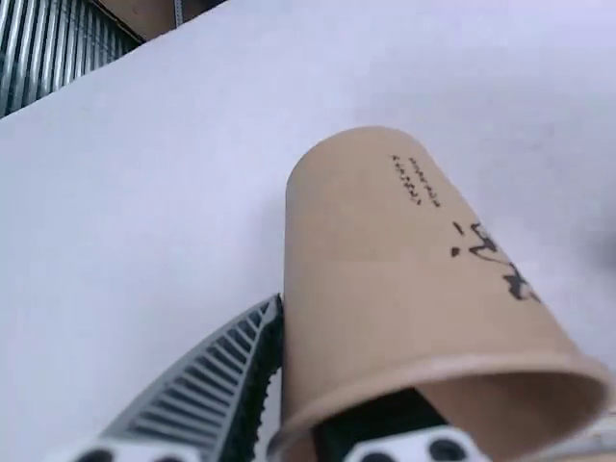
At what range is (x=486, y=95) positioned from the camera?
209mm

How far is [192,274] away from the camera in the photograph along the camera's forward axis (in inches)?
9.12

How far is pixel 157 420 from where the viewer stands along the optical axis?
84mm

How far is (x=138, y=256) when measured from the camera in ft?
0.82

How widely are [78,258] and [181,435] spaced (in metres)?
0.22

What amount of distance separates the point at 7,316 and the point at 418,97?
0.27 metres

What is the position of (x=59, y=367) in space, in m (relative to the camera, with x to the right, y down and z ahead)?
(-0.137, 0.075, 0.241)

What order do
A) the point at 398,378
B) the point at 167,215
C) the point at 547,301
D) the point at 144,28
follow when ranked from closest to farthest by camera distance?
the point at 398,378 < the point at 547,301 < the point at 167,215 < the point at 144,28

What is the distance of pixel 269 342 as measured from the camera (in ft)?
0.38

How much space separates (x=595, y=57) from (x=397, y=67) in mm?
90

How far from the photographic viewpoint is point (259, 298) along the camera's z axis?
213 millimetres

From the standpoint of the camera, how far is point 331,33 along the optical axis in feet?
0.83

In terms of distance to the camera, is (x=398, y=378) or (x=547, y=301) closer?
(x=398, y=378)

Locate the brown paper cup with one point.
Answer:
(404, 279)

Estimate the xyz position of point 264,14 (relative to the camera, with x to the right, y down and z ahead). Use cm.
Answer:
(-2.8, -13.8, 27.8)

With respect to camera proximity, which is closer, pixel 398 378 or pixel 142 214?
pixel 398 378

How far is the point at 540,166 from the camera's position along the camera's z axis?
190 millimetres

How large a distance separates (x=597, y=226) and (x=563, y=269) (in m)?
0.02
